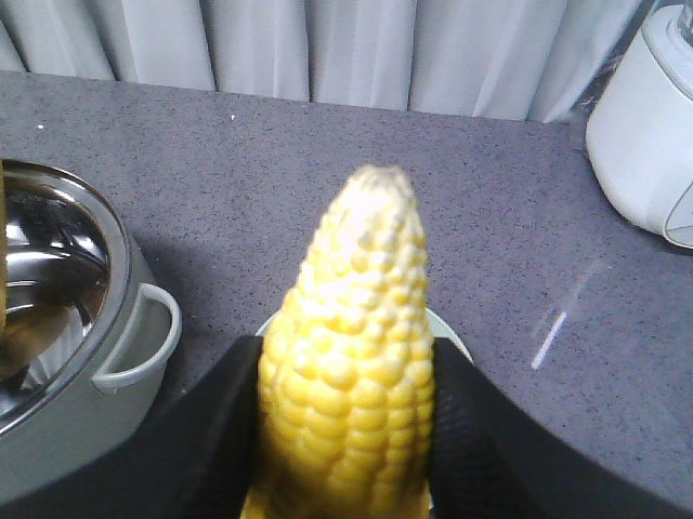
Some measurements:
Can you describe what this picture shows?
A yellow ear of corn is held up close to the camera by dark gripper fingers, above a dark speckled surface with a pot on the left and a rounded white object at the upper right.

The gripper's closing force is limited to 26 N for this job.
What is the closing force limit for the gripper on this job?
The gripper's closing force is limited to 26 N.

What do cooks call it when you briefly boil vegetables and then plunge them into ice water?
Blanching

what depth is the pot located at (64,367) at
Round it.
33 cm

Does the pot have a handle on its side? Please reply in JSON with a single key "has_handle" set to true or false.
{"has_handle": true}

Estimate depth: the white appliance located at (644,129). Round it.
52 cm

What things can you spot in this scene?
Corn, a pot, a plate, a white rounded object, a pale curtain, gripper fingers

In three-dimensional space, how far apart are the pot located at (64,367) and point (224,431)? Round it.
29 cm

